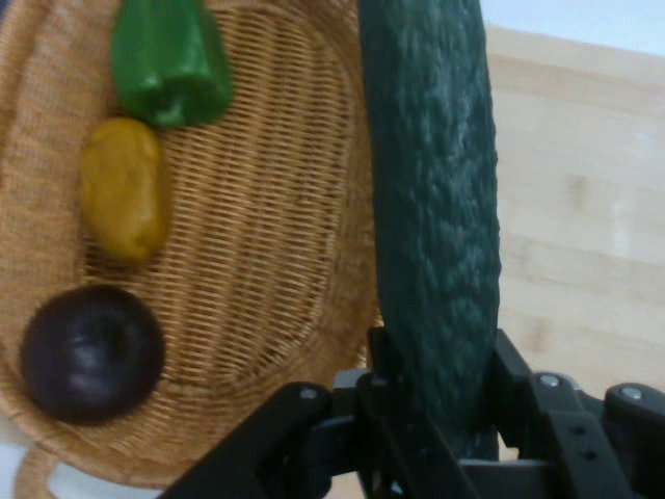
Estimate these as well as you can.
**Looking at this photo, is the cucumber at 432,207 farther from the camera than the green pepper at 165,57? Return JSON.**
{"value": false}

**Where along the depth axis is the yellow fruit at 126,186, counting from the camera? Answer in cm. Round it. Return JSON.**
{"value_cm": 38}

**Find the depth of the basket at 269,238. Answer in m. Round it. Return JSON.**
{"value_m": 0.42}

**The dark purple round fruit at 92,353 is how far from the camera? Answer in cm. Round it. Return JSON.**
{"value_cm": 36}

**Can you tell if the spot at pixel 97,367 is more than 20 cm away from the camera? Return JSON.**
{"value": true}

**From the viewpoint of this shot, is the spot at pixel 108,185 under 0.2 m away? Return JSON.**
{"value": false}

